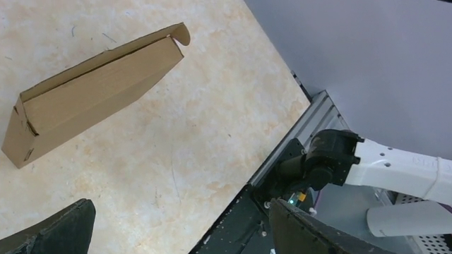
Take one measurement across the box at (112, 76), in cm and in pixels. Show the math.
Physical size ≈ 23.1 cm
Edges: (4, 140), (188, 32)
Size in pixels = √((188 - 4)² + (140 - 32)²) = 213 px
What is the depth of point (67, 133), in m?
0.351
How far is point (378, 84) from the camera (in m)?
0.687
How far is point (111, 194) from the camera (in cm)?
41.5
